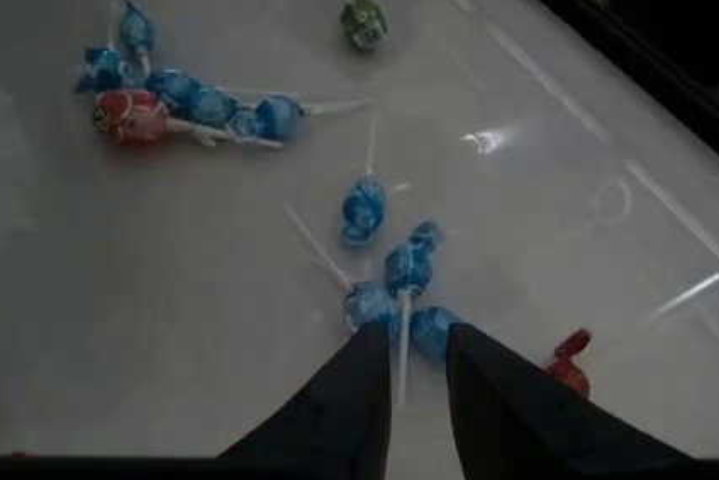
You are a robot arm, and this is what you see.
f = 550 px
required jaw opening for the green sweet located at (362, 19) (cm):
3
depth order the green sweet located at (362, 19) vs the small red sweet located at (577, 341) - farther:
green sweet
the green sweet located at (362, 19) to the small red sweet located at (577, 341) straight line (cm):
23
